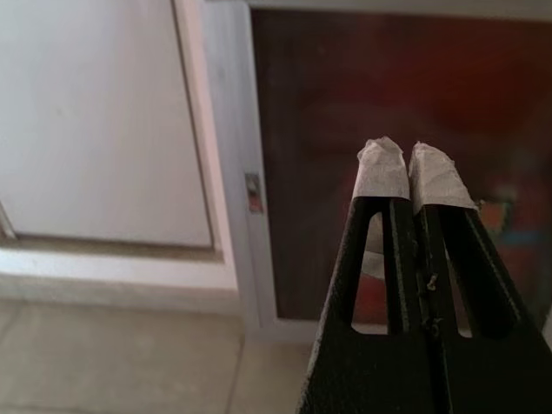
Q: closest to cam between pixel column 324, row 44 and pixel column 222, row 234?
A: Pixel column 324, row 44 is closest.
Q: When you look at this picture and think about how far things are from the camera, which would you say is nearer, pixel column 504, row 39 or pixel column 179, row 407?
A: Pixel column 504, row 39 is in front.
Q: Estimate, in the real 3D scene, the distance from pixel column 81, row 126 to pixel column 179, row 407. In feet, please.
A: It comes to 2ft.
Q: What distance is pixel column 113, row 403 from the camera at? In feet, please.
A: It's 4ft away.
